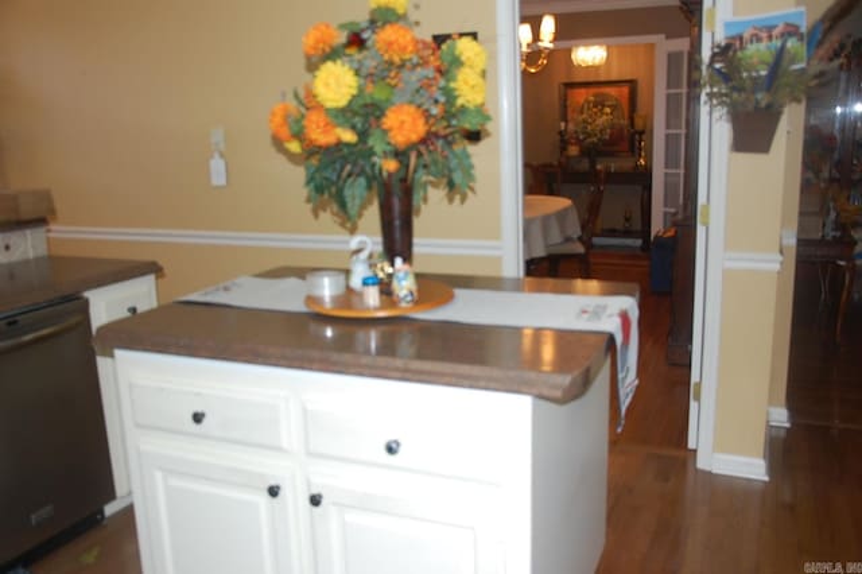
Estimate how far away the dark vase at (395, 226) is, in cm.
193.2
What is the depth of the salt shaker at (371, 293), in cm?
189.8
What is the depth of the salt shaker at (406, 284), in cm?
190.4
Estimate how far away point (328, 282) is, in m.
1.992
